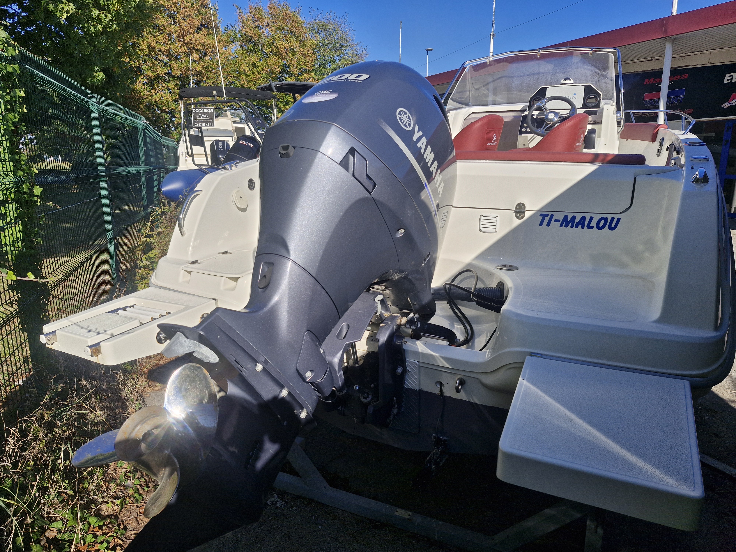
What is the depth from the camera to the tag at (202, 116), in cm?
780.0
